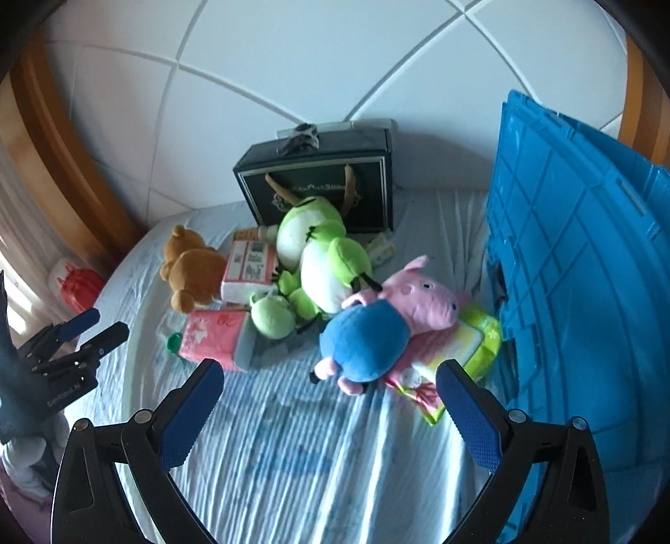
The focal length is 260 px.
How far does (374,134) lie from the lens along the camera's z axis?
15.32 inches

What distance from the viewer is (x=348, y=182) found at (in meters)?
0.383

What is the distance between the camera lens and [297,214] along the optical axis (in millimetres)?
384

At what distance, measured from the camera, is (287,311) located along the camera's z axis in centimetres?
36.0

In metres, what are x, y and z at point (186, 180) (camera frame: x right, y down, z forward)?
(-0.402, -0.292, 0.603)

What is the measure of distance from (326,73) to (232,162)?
31.4 cm

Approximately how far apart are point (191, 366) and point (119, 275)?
483 mm

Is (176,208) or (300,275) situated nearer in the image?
(300,275)

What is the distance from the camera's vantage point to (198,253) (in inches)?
16.23

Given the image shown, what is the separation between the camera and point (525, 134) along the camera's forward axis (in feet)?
0.540

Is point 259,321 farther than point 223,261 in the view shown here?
No

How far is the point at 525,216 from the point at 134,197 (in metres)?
0.989

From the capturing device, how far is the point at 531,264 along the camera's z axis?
189 millimetres

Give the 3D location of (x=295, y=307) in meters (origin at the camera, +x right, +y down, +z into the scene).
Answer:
(-0.050, 0.033, 0.369)

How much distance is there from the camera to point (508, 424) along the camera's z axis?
60 mm

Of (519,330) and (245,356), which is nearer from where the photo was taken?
(519,330)

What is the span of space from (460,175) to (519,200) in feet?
1.151
